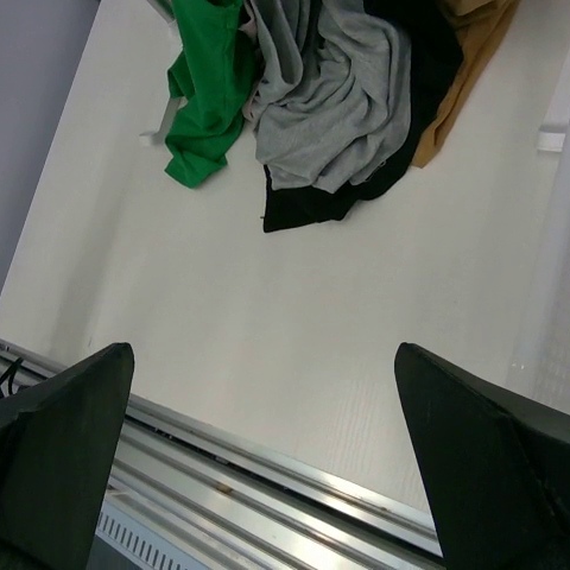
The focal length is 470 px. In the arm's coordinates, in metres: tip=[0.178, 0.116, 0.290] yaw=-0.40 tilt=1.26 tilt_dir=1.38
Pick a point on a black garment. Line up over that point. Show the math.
Black garment: at (436, 52)
Going straight down, the gripper lands at: (455, 408)
Offset right in the image ≈ 0.035 m, ignoring height (the point only appears left of the landing spot because of the viewpoint)
Offset up in the image ≈ 0.307 m
Image right, in the arm's axes = (cos(yaw), sin(yaw)) = (cos(-0.40), sin(-0.40)) = (0.921, -0.389)
Image up, in the arm's axes = (-sin(yaw), cos(yaw)) = (0.389, 0.921)
Move = offset right × image right + offset up × image up = 0.035 × (0.921, -0.389) + 0.307 × (0.389, 0.921) = (0.152, 0.269) m
New position = tip + move = (0.178, 0.116) + (0.152, 0.269) = (0.330, 0.385) m
Length of the move = √(0.152² + 0.269²) = 0.309 m
Lined up before the move (within 0.02 m)? 0.309 ≥ 0.02, so no
